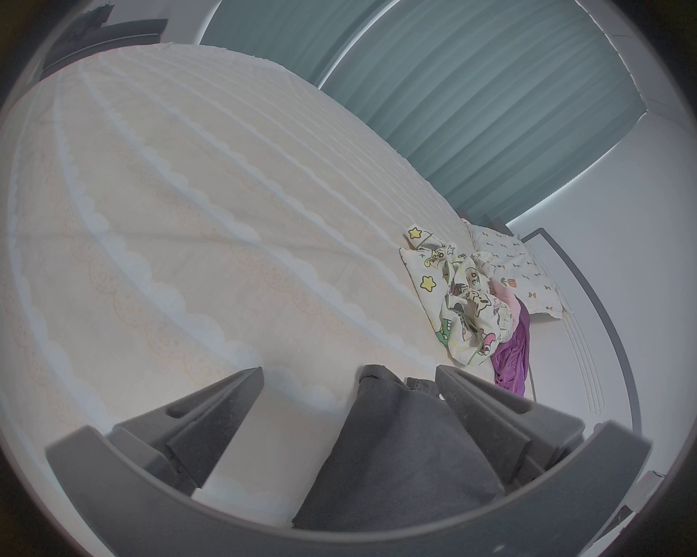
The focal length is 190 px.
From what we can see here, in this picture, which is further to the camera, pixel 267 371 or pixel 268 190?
pixel 268 190

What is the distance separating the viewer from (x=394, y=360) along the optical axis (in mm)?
171

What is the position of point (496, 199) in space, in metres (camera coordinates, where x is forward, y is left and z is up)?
(1.191, -1.179, 0.635)

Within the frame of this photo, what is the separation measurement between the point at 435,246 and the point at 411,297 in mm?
113

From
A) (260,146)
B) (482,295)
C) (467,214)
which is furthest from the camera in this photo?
(467,214)

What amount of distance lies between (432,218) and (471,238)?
23.82 inches

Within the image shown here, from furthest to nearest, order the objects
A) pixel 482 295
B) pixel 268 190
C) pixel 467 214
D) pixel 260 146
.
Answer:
pixel 467 214
pixel 482 295
pixel 260 146
pixel 268 190

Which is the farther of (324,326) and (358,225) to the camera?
(358,225)

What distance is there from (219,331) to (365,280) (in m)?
0.142

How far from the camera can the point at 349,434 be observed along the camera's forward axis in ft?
0.359

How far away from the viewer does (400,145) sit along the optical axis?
1148 mm

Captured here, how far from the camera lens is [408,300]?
0.233 m

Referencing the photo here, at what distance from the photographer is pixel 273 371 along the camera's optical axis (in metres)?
0.106

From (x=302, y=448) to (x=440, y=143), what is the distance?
1.577 metres

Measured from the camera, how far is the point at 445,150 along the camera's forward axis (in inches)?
42.45

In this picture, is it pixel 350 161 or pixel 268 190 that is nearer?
pixel 268 190

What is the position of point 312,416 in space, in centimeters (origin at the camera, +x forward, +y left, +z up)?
(10.5, 2.3, -9.0)

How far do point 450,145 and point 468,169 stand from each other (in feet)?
0.721

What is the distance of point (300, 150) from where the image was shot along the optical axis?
0.258 meters

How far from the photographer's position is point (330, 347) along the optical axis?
0.454ft

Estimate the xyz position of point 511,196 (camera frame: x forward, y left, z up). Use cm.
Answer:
(112.1, -129.2, 65.7)

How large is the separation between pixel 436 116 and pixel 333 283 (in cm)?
146.6

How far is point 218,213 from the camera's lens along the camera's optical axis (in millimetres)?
129
